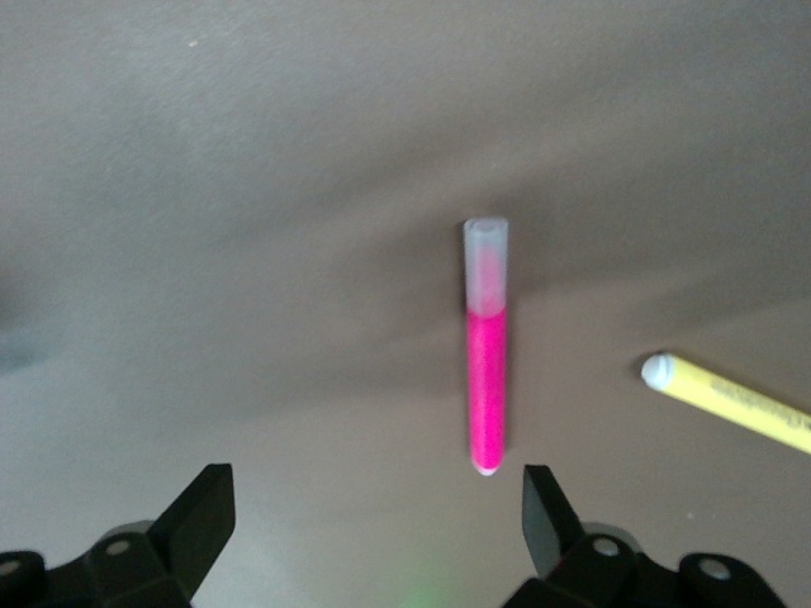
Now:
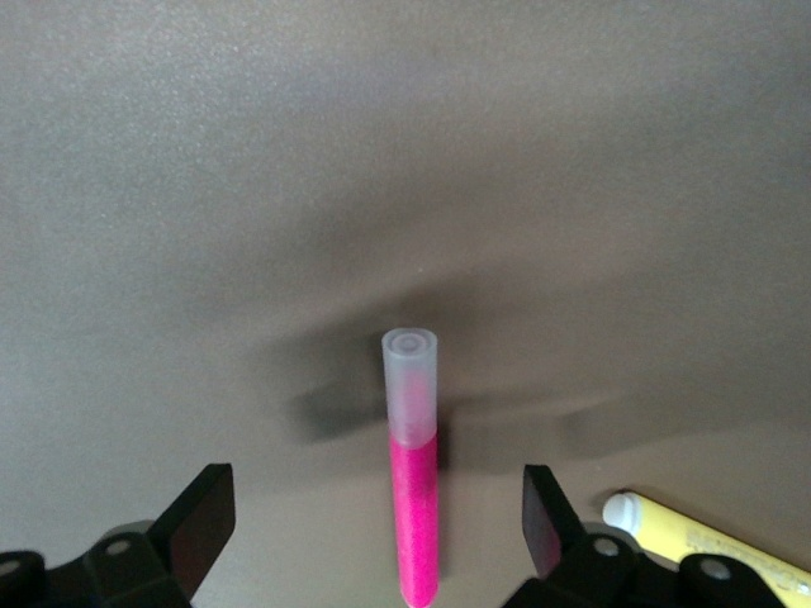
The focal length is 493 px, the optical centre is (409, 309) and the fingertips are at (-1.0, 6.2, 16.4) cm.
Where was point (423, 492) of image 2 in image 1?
[494, 359]
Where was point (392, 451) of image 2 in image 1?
[468, 324]
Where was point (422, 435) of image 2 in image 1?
[495, 305]
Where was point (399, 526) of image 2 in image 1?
[473, 395]
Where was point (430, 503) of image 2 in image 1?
[499, 370]
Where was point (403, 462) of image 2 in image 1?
[478, 332]
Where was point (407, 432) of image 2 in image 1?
[482, 304]
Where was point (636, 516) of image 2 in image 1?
[669, 369]
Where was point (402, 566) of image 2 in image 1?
[474, 433]
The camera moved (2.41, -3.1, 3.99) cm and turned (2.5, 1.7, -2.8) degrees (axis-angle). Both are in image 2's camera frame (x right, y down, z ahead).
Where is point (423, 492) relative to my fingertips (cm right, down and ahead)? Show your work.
Same point in image 1: (494, 359)
Lens distortion: small
Corrected for the turn = (494, 359) rotated by (-2.5, -1.7, 2.8) degrees = (476, 384)
Parallax in y = 384 - 492 = -108 px
Pixels from centre = 384 - 309 = 75 px
Depth = (focal length * move down - pixels from centre * move ahead) / parallax = (493 * (-3.1) - 75 * 3.99) / (-108) = (-1528.3 - 299.25) / (-108) = -1827.55 / (-108) = 16.9 cm
Right of the camera = (x - centre x) * depth / focal length = (423 - 409) * 16.9 / 493 = 0.5 cm
Down from the camera = (y - centre y) * depth / focal length = (492 - 309) * 16.9 / 493 = 6.3 cm
From the fingertips = (right, down, depth) - fingertips = (0.5, 6.3, 16.9) - (-1.0, 6.2, 16.4) = (1.5, 0.1, 0.5) cm
Between the fingers? yes
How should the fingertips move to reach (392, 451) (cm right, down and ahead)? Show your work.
Same point in image 1: (468, 324)
Lens distortion: small
Corrected for the turn = (468, 324) rotated by (-2.5, -1.7, 2.8) degrees = (452, 348)
Parallax in y = 348 - 451 = -103 px
Pixels from centre = 348 - 309 = 39 px
Depth = (focal length * move down - pixels from centre * move ahead) / parallax = (493 * (-3.1) - 39 * 3.99) / (-103) = (-1528.3 - 155.61) / (-103) = -1683.91 / (-103) = 16.3 cm
Right of the camera = (x - centre x) * depth / focal length = (392 - 409) * 16.3 / 493 = -0.6 cm
Down from the camera = (y - centre y) * depth / focal length = (451 - 309) * 16.3 / 493 = 4.7 cm
From the fingertips = (right, down, depth) - fingertips = (-0.6, 4.7, 16.3) - (-1.0, 6.2, 16.4) = (0.4, -1.5, -0.1) cm
Between the fingers? maybe
